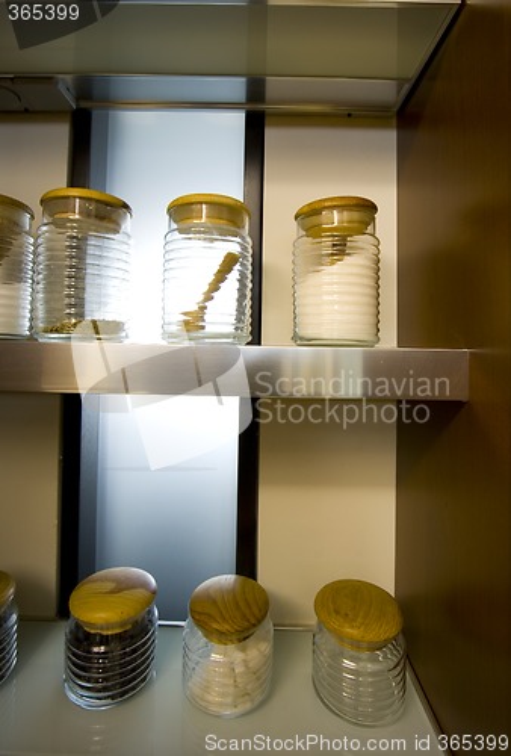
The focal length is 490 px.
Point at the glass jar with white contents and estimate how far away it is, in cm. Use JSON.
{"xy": [336, 272], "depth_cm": 46.0}
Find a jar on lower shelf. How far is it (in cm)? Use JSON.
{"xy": [359, 652], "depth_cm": 47.2}
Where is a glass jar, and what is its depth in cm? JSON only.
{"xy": [82, 266], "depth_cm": 49.8}
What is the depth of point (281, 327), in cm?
60.8
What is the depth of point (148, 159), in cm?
66.0
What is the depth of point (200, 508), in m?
0.691
